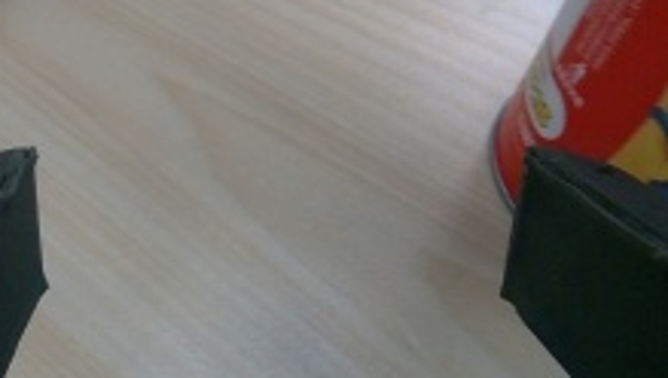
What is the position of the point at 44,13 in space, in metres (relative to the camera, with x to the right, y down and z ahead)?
(-0.090, -0.055, 0.191)

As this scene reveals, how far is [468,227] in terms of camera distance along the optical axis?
17.4 cm

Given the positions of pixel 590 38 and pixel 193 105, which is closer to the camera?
pixel 590 38

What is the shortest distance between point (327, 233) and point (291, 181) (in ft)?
0.056

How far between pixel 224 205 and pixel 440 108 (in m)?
0.068

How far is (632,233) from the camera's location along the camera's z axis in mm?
82

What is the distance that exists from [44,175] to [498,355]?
118mm

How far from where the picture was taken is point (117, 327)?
147mm

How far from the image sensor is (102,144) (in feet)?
0.560

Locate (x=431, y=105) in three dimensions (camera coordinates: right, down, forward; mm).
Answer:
(26, -24, 193)

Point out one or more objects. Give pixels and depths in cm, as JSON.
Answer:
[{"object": "table", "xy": [239, 153], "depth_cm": 17.6}]

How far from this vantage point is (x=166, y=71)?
0.186 meters

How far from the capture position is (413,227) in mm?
172

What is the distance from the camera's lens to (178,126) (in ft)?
0.582

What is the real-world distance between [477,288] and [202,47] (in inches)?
3.96

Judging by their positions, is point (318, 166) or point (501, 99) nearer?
point (318, 166)

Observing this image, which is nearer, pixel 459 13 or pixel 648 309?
pixel 648 309

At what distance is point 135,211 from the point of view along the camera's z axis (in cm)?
16.2
